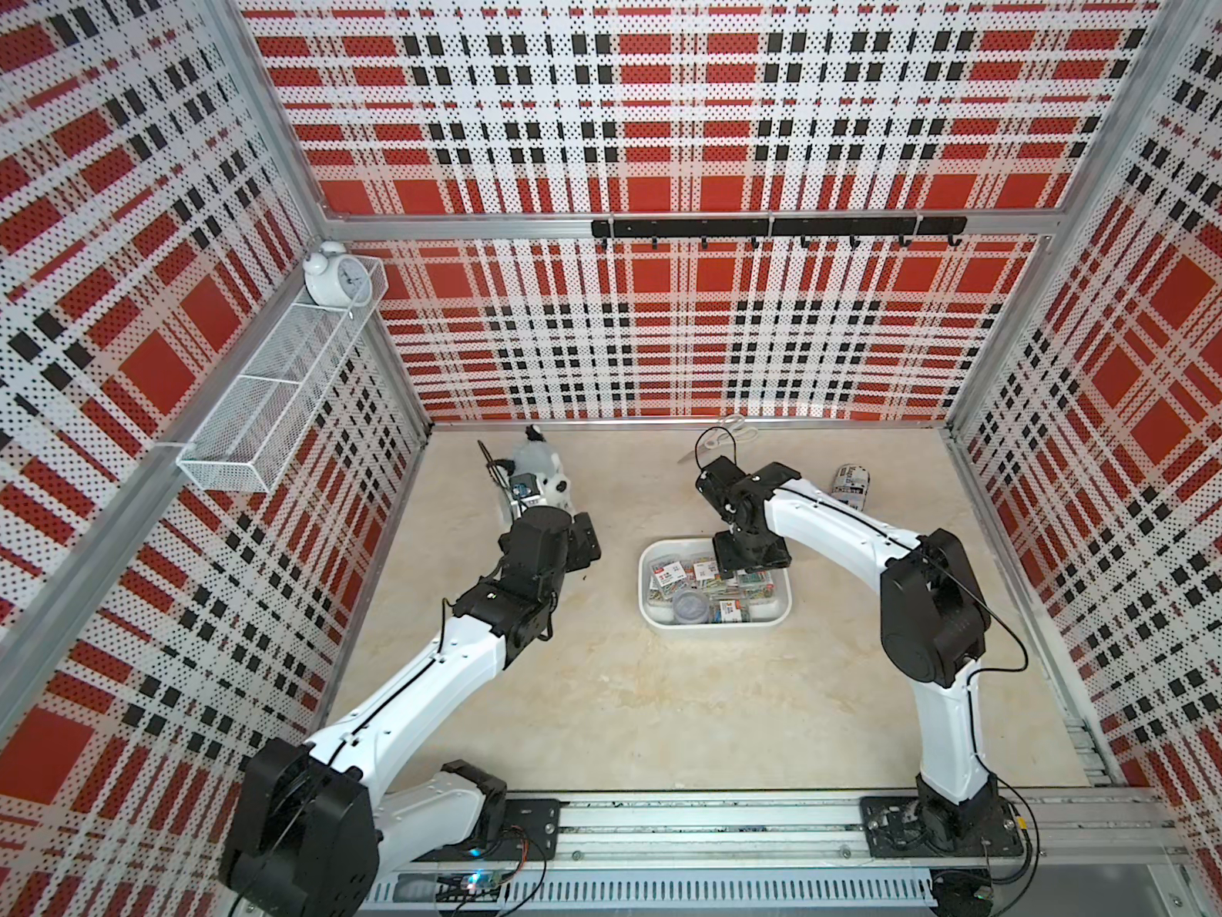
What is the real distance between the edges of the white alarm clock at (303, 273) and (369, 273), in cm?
8.9
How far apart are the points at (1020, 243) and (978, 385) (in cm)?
29.2
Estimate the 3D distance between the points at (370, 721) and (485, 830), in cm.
29.7
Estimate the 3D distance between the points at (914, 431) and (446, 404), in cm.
103.7
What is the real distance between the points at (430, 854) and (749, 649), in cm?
51.9
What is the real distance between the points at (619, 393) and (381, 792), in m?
0.924
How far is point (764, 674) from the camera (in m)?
0.889
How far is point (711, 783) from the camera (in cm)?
79.5
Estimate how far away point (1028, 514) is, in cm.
105.2
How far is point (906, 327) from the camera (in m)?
1.107
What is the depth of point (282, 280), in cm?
83.7
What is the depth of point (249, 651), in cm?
76.1
